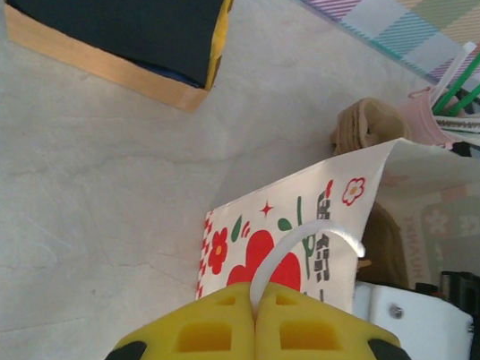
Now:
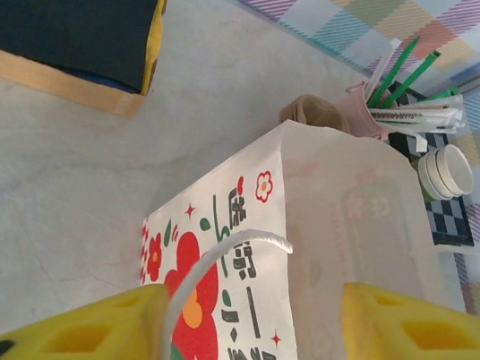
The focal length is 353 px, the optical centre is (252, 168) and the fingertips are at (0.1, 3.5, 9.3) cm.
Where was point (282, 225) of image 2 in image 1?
[361, 230]
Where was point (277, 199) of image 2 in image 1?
[362, 204]
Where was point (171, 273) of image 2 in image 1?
[238, 268]
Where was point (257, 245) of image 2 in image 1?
[335, 248]
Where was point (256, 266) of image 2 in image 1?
[330, 269]
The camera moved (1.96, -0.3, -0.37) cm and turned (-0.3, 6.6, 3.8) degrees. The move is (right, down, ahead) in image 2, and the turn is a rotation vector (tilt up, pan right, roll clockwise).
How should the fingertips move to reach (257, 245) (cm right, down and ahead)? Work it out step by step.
Match in image 1: (335, 248)
Lens distortion: small
With the camera's turn undone = (335, 248) rotated by (0.3, -6.6, -3.8) degrees = (298, 240)
Shift in x = 298 - 257 = 41 px
Pixels from centre = 298 - 252 = 46 px
Depth = (focal length * move right - pixels from centre * move ahead) / shift = (353 * 1.96 - 46 * (-0.37)) / 41 = (691.88 - (-17.02)) / 41 = 708.9 / 41 = 17.3 cm
Right of the camera = (x - centre x) * depth / focal length = (257 - 252) * 17.3 / 353 = 0.2 cm
Down from the camera = (y - centre y) * depth / focal length = (245 - 168) * 17.3 / 353 = 3.8 cm
Offset = (right, down, depth) - fingertips = (0.2, 3.8, 17.3) - (0.1, 3.5, 9.3) = (0.1, 0.3, 8.0) cm
Is that point where the fingertips would close? no
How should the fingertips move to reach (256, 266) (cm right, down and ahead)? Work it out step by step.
Match in image 1: (330, 269)
Lens distortion: small
With the camera's turn undone = (330, 269) rotated by (0.3, -6.6, -3.8) degrees = (294, 261)
Shift in x = 294 - 256 = 38 px
Pixels from centre = 294 - 252 = 42 px
Depth = (focal length * move right - pixels from centre * move ahead) / shift = (353 * 1.96 - 42 * (-0.37)) / 38 = (691.88 - (-15.54)) / 38 = 707.42 / 38 = 18.6 cm
Right of the camera = (x - centre x) * depth / focal length = (256 - 252) * 18.6 / 353 = 0.2 cm
Down from the camera = (y - centre y) * depth / focal length = (266 - 168) * 18.6 / 353 = 5.2 cm
Offset = (right, down, depth) - fingertips = (0.2, 5.2, 18.6) - (0.1, 3.5, 9.3) = (0.1, 1.7, 9.3) cm
Is that point where the fingertips would close? no
